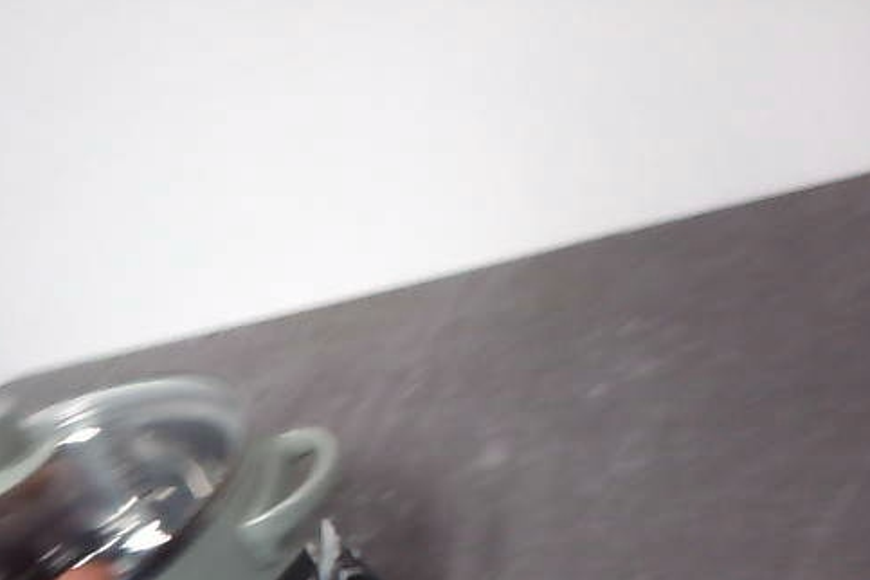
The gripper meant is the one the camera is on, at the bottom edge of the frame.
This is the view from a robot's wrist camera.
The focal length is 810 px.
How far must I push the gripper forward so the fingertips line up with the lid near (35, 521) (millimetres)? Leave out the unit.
321

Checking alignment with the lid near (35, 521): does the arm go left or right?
left

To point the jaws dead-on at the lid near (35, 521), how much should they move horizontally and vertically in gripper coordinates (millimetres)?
left 177, down 169

